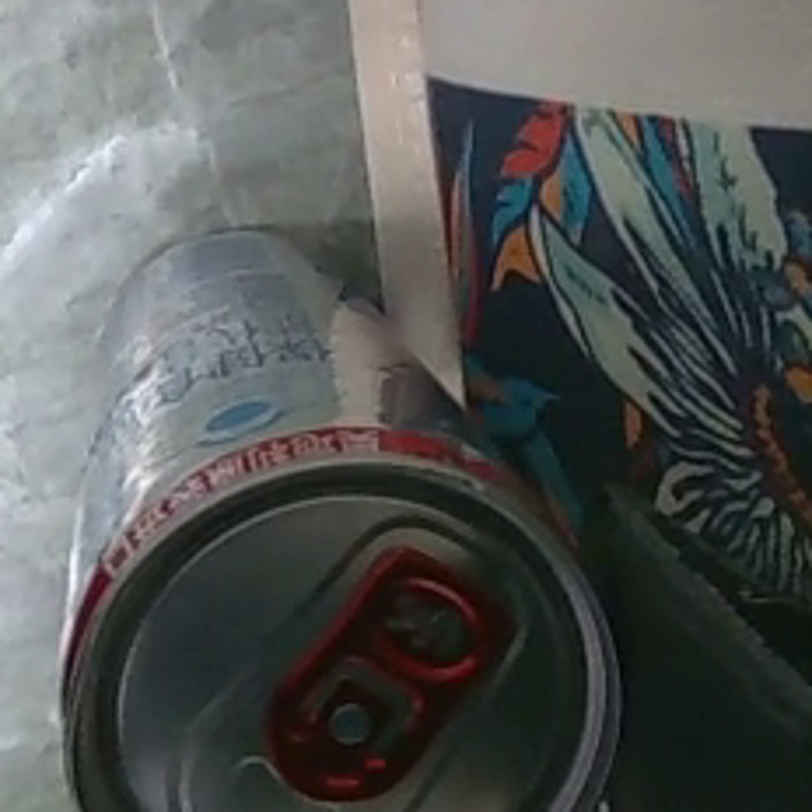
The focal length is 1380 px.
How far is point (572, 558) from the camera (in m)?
0.120
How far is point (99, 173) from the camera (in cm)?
24.2
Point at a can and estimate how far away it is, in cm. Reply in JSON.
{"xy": [341, 656], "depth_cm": 12.0}
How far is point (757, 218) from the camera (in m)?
0.114
